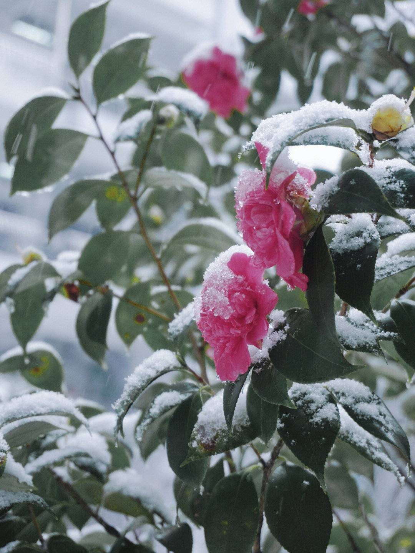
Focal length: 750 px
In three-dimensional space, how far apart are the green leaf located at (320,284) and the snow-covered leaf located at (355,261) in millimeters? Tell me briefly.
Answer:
approx 27 millimeters
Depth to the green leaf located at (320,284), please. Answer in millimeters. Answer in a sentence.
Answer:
The depth is 430 millimeters.
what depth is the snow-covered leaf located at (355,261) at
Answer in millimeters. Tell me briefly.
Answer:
Estimated at 438 millimeters.
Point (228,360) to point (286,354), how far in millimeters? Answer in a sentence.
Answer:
It comes to 38 millimeters.
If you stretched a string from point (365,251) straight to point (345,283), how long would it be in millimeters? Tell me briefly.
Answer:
roughly 22 millimeters
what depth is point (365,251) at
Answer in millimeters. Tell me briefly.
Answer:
Looks like 438 millimeters.
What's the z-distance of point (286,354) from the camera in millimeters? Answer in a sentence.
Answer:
I'd estimate 455 millimeters.
